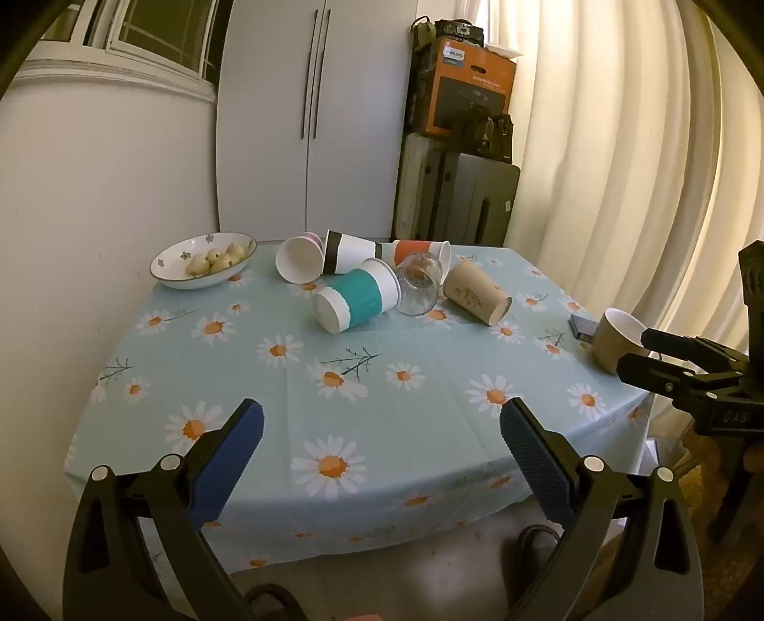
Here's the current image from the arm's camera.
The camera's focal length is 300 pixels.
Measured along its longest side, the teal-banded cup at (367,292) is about 4.2 inches.
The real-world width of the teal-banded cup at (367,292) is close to 2.4 inches.
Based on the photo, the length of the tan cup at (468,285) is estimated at 3.9 inches.
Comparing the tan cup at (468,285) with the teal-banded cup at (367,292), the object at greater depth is the tan cup.
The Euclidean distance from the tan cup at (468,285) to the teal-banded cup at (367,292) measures 5.8 inches.
